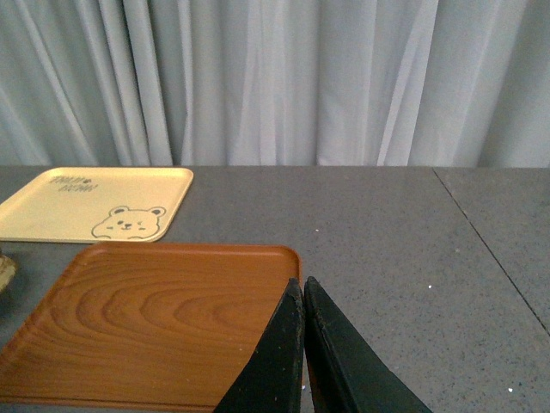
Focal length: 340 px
Looking at this photo, what's the depth of the point at (423, 29)?
52.2 centimeters
distance the pale yellow bear-print tray located at (94, 201) and the brown wood-grain tray located at (155, 318)
31.7 centimeters
Distance between the point at (259, 318) and the point at (302, 350) please
32.4 centimeters
Depth to the brown wood-grain tray located at (155, 318), please.
38.7 centimeters
Who's closer to the camera, the pale yellow bear-print tray located at (94, 201) or the point at (259, 318)?
the point at (259, 318)
